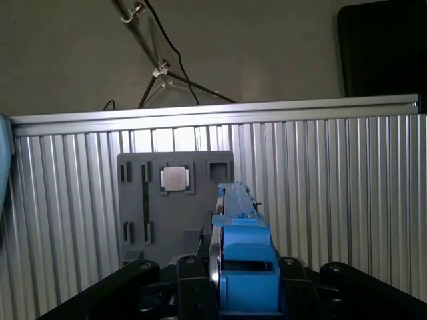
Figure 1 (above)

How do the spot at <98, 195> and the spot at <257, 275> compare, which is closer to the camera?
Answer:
Between the spot at <98, 195> and the spot at <257, 275>, the one that comes first in depth is the spot at <257, 275>.
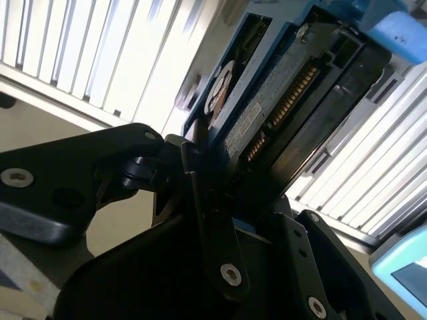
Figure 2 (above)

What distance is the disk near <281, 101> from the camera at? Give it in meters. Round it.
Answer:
As far as I can tell, the disk near <281, 101> is 0.1 meters from the camera.
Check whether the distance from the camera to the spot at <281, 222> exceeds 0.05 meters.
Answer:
yep
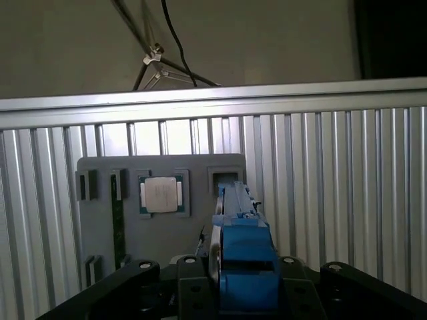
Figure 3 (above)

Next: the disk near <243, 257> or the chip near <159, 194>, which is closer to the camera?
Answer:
Depth-wise, of the disk near <243, 257> and the chip near <159, 194>, the nearer is the disk.
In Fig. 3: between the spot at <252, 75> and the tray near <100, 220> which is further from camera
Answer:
For the spot at <252, 75> versus the tray near <100, 220>, the deeper object is the spot at <252, 75>.
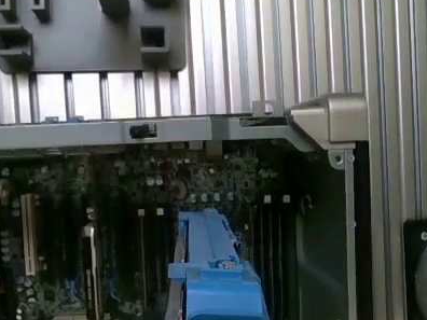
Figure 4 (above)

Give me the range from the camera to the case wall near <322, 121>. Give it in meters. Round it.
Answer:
The camera is separated from the case wall near <322, 121> by 0.3 meters.
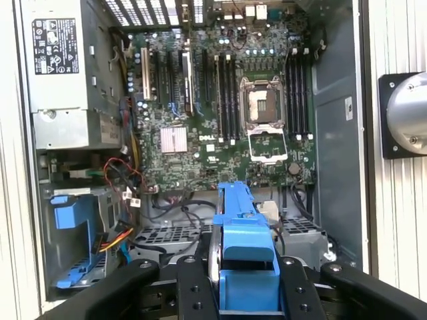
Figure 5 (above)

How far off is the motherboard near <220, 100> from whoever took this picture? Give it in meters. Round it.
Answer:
The camera sees the motherboard near <220, 100> at a depth of 0.5 meters.
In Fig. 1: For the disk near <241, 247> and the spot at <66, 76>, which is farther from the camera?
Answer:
Ranking the disk near <241, 247> and the spot at <66, 76> by depth, the farther comes out as the spot at <66, 76>.
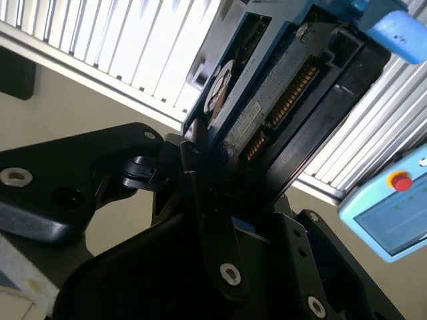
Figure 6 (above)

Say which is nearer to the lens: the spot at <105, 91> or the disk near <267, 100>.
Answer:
In the depth comparison of the spot at <105, 91> and the disk near <267, 100>, the closer one is the disk near <267, 100>.
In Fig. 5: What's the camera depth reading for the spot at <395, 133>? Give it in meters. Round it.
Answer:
The spot at <395, 133> appears at a camera distance of 0.5 meters.
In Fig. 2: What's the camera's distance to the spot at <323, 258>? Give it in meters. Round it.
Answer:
The picture puts the spot at <323, 258> at a depth of 0.1 meters.
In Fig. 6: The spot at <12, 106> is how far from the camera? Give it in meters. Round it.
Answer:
The camera sees the spot at <12, 106> at a depth of 1.4 meters.
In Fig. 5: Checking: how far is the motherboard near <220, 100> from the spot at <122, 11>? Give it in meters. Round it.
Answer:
The vector from the motherboard near <220, 100> to the spot at <122, 11> has a length of 0.2 meters.
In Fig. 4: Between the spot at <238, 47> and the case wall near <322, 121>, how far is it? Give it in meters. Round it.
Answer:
The segment joining the case wall near <322, 121> and the spot at <238, 47> has a length of 0.2 meters.
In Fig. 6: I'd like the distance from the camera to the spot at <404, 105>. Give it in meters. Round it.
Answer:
Along the camera's viewing axis, the spot at <404, 105> is 0.4 meters out.
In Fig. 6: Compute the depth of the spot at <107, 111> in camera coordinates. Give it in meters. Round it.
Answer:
The depth at the spot at <107, 111> is 1.3 meters.
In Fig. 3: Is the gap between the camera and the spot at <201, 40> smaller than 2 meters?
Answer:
yep
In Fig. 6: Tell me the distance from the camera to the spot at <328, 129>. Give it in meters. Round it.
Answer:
Looking through the camera, the spot at <328, 129> is about 0.1 meters away.
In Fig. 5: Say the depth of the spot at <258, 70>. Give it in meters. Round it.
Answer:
As far as I can tell, the spot at <258, 70> is 0.5 meters from the camera.
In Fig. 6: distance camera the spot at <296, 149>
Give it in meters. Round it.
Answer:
From the lens, the spot at <296, 149> is about 0.1 meters away.
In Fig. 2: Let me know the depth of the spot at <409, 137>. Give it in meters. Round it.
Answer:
From the lens, the spot at <409, 137> is about 0.3 meters away.
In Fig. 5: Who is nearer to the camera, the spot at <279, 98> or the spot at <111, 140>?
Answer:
For the spot at <279, 98> versus the spot at <111, 140>, closer to the camera is the spot at <111, 140>.
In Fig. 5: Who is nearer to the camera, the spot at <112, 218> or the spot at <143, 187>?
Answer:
Of the spot at <112, 218> and the spot at <143, 187>, the one in front from the camera's view is the spot at <112, 218>.
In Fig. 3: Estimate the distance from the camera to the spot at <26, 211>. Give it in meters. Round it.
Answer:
Relative to the camera, the spot at <26, 211> sits at a depth of 0.3 meters.
